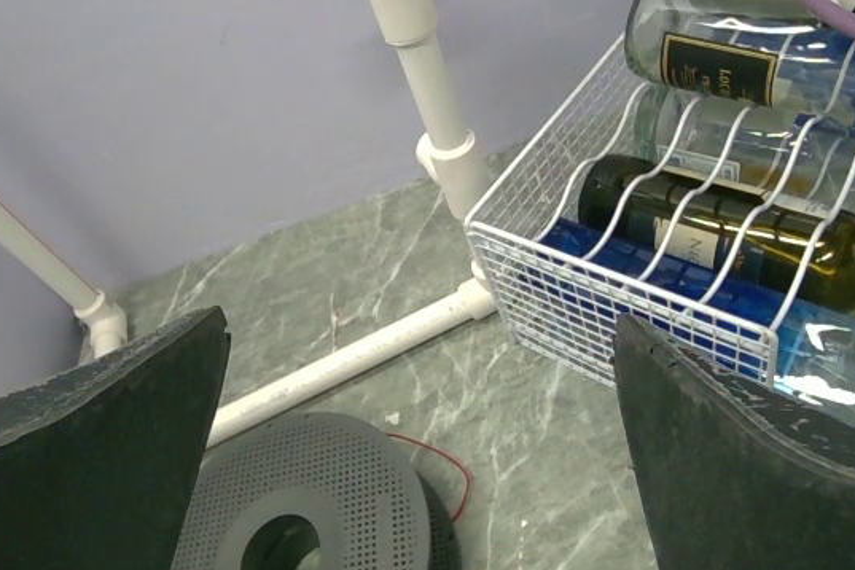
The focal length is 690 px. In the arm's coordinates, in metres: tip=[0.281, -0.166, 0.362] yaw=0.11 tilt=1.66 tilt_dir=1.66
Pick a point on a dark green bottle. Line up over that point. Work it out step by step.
Dark green bottle: pixel (760, 250)
Going straight down, the gripper lands: below the picture
Error right in the picture ≈ 0.148 m
Error up in the picture ≈ 0.222 m
Picture right, in the arm's axes = (cos(yaw), sin(yaw)) = (cos(0.11), sin(0.11)) = (0.994, 0.110)
Picture up, in the arm's axes = (-sin(yaw), cos(yaw)) = (-0.110, 0.994)
Move = error right × picture right + error up × picture up = 0.148 × (0.994, 0.110) + 0.222 × (-0.110, 0.994) = (0.123, 0.237) m
Target = tip + move = (0.281, -0.166) + (0.123, 0.237) = (0.404, 0.071) m
Length of the move = √(0.123² + 0.237²) = 0.267 m
Lined up already (within 0.02 m)? 0.267 ≥ 0.02, so no
